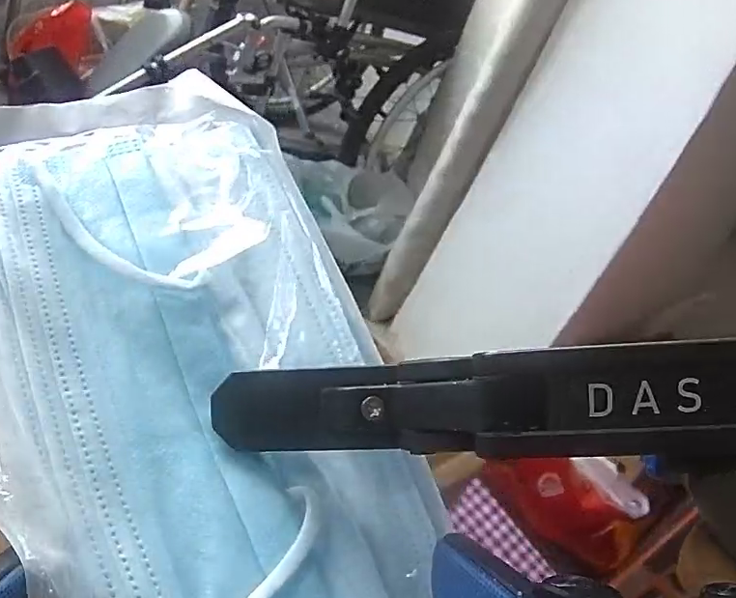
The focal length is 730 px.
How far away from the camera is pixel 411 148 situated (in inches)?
50.99

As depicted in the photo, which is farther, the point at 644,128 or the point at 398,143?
the point at 398,143

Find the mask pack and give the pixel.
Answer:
(174, 355)

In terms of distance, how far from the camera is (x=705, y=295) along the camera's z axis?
1287 millimetres

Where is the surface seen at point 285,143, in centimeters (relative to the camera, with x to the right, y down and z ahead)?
(-14.8, -29.1, 133.0)

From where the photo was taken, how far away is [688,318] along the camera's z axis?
127.5cm

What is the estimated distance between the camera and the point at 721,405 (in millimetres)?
109

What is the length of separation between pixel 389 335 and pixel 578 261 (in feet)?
1.382

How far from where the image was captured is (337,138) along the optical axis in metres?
1.321

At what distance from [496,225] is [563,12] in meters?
0.343

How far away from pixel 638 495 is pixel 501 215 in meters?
0.463

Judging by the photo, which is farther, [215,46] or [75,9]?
[75,9]

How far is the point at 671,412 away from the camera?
11.2cm

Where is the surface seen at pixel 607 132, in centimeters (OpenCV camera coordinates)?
(33.2, -23.0, 94.5)

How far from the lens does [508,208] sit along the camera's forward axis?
42.71 inches

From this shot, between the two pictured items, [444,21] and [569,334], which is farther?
[444,21]

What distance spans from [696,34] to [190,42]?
2.325 feet

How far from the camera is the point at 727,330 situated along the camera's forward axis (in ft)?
4.152
